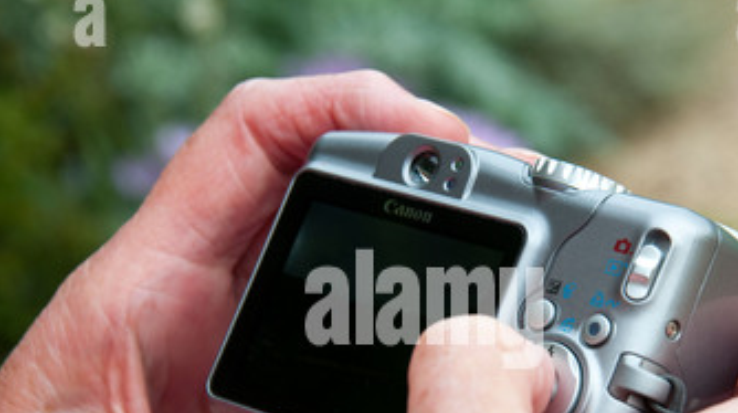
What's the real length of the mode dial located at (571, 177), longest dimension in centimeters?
1.9 cm

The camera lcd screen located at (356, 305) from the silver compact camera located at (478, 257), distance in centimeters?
2.7 cm

